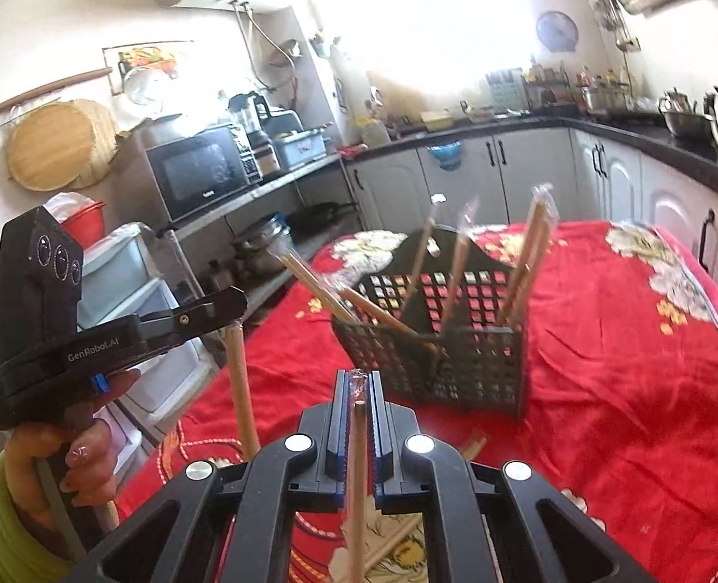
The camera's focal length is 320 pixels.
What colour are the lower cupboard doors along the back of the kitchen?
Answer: The lower cupboard doors are white.
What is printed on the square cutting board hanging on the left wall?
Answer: The hanging board is round, not square.
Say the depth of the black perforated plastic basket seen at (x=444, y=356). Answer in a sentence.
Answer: The camera is separated from the black perforated plastic basket seen at (x=444, y=356) by 25.8 centimetres.
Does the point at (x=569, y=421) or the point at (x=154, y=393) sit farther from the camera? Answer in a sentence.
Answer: Looking at the point at (x=569, y=421) and the point at (x=154, y=393), the one further back is the point at (x=154, y=393).
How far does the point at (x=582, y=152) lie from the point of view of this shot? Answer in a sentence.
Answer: From the lens, the point at (x=582, y=152) is about 106.4 centimetres away.
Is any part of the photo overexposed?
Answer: Yes, the area around the window at the top is washed out by bright light.
